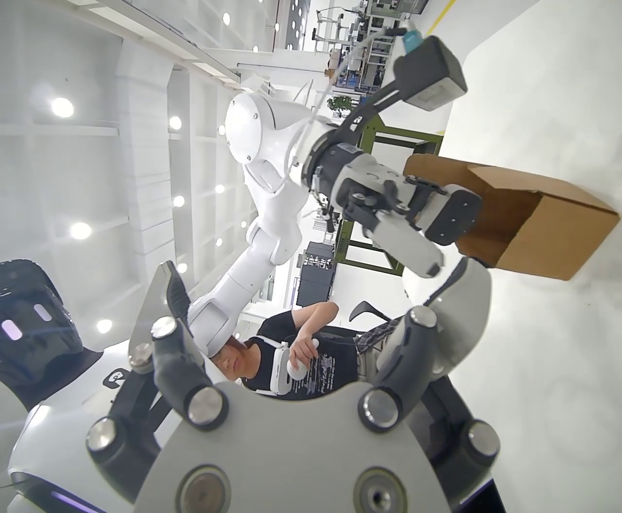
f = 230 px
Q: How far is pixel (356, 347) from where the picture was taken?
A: The z-distance from the camera to pixel (356, 347) is 898 millimetres.
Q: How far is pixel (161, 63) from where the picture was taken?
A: The z-distance from the camera to pixel (161, 63) is 3693 millimetres.
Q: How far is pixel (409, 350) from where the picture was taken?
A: The z-distance from the camera to pixel (409, 350) is 69 millimetres.
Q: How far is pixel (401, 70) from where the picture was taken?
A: The z-distance from the camera to pixel (401, 70) is 156 millimetres.
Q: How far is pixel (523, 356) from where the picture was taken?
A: The z-distance from the camera to pixel (523, 356) is 252 millimetres.
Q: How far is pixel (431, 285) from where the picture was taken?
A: The z-distance from the camera to pixel (431, 285) is 514 millimetres.
